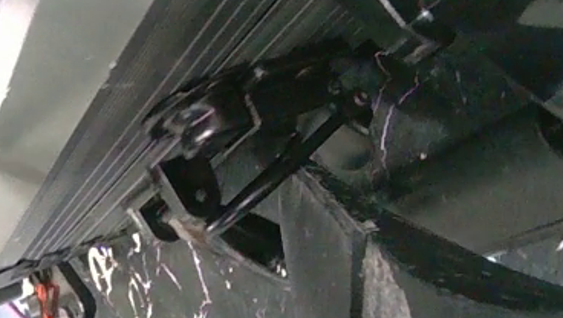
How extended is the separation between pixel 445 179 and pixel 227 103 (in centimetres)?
4.8

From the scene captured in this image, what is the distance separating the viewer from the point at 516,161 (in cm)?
13.4

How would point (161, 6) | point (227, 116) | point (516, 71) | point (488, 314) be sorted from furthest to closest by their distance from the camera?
1. point (227, 116)
2. point (516, 71)
3. point (161, 6)
4. point (488, 314)

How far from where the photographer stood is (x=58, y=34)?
0.101m

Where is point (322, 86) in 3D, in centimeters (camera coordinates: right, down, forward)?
(0.9, -1.7, 15.4)

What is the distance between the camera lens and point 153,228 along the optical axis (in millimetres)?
205

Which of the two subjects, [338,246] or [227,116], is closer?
[338,246]

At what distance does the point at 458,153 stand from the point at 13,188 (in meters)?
0.103

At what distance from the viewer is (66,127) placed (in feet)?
0.407

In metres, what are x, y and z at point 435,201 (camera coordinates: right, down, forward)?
(0.031, 0.008, 0.150)

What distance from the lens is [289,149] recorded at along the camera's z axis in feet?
0.540

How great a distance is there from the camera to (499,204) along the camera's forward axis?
5.60 inches

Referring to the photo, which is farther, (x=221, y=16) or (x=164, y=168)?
(x=164, y=168)

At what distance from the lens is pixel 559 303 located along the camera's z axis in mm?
72

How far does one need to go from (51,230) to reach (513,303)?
0.165 m

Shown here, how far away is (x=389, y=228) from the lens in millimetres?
105

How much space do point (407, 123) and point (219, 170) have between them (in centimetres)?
5.3

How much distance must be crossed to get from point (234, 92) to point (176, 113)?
0.013m

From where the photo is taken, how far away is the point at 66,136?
0.127 metres

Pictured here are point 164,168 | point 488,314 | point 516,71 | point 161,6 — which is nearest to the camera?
point 488,314

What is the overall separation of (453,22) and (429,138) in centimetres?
7.0

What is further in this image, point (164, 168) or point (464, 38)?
point (164, 168)

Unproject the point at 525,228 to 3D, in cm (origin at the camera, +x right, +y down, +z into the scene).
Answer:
(4.8, 1.3, 14.6)
